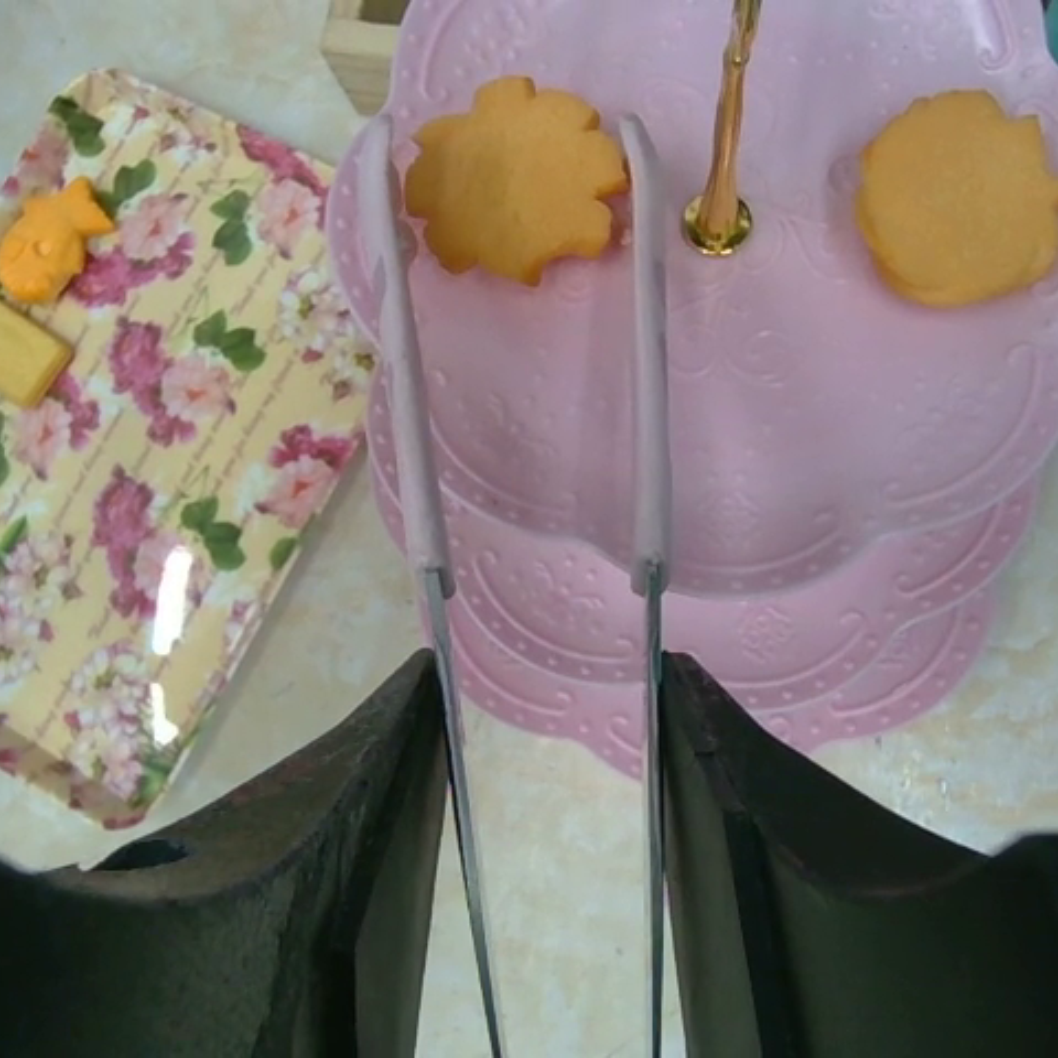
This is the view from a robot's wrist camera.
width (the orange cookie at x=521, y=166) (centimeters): 4.1
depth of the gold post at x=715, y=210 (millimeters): 186
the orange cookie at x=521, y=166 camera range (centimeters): 19.1
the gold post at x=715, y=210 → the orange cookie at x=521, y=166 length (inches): 1.6
